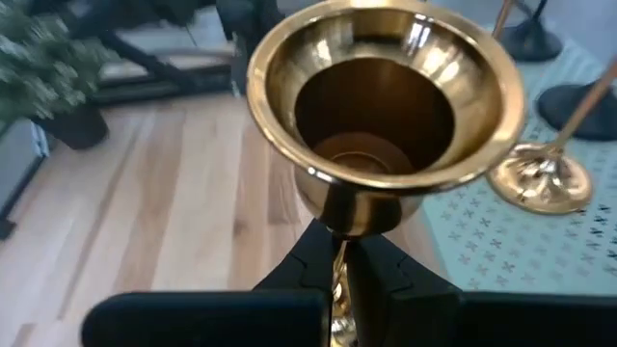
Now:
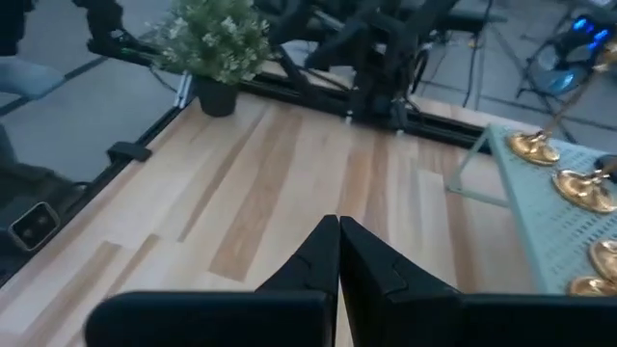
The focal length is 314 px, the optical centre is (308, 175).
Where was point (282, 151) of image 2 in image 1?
[168, 160]
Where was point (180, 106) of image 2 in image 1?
[45, 153]
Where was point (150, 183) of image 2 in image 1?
[19, 261]
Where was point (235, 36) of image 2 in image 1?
[31, 58]
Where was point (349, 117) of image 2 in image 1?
[236, 88]
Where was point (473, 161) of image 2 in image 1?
hidden
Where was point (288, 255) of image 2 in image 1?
[187, 284]
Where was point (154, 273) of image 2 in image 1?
out of view
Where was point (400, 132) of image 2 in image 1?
hidden
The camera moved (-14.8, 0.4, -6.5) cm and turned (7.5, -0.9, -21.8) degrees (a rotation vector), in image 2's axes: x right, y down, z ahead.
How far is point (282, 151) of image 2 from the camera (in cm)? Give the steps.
Same point in image 1: (168, 160)
Lens distortion: small
Without the rotation = (168, 160) rotated by (-7.5, 0.9, 21.8) degrees = (183, 151)
Shift in x = 183 − 282 = -99 px
Pixels from centre = 183 − 308 = -125 px
Depth = (focal length × move right − pixels from centre × move ahead) / shift = (314 × (-14.8) − (-125) × (-6.5)) / (-99) = (-4647.2 − 812.5) / (-99) = -5459.7 / (-99) = 55.1 cm
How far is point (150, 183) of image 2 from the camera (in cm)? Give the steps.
Same point in image 1: (19, 261)
Lens distortion: small
Without the rotation = (19, 261) rotated by (-7.5, 0.9, 21.8) degrees = (3, 188)
Shift in x = 3 − 150 = -147 px
Pixels from centre = 3 − 308 = -305 px
Depth = (focal length × move right − pixels from centre × move ahead) / shift = (314 × (-14.8) − (-305) × (-6.5)) / (-147) = (-4647.2 − 1982.5) / (-147) = -6629.7 / (-147) = 45.1 cm
